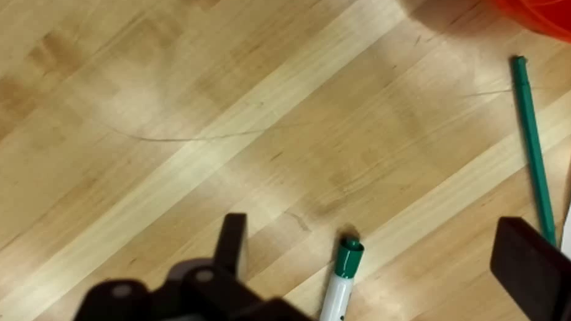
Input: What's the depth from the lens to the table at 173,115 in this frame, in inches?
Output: It's roughly 11.6 inches from the lens.
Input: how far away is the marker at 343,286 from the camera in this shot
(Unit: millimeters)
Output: The marker at 343,286 sits about 315 millimeters away.
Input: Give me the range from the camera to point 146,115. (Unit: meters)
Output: Its depth is about 0.295 meters.
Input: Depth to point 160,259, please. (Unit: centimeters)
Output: That's 32.3 centimeters.
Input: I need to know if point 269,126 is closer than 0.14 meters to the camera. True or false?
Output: false
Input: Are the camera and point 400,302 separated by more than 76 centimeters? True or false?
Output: false
